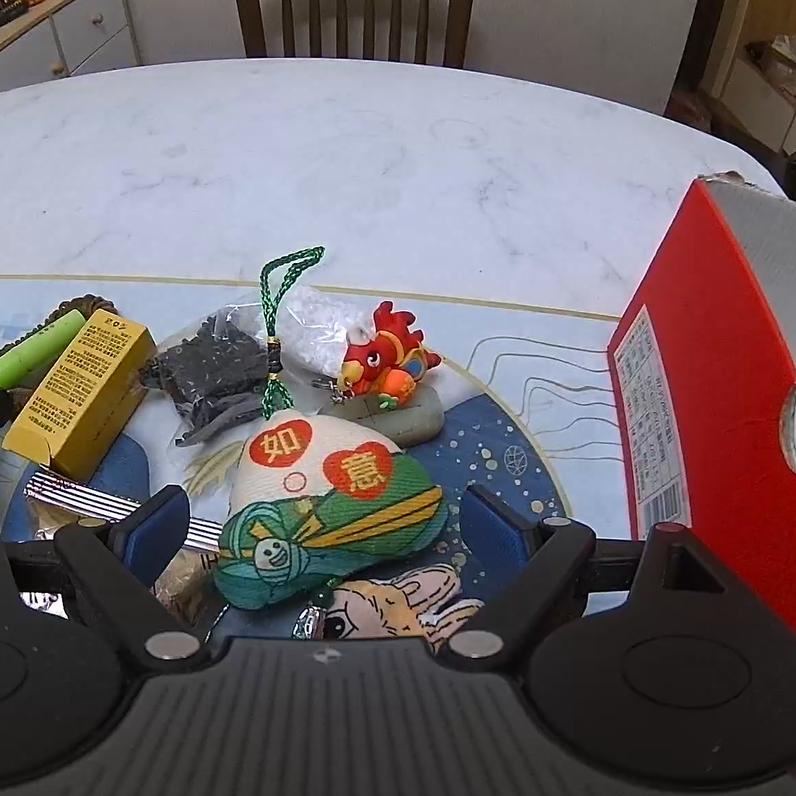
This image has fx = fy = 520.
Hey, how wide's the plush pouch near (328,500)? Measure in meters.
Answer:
0.066 m
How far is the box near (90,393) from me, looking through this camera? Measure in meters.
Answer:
0.194 m
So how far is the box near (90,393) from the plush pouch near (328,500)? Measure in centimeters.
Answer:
10.8 cm
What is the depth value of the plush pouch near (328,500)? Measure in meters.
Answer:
0.155 m
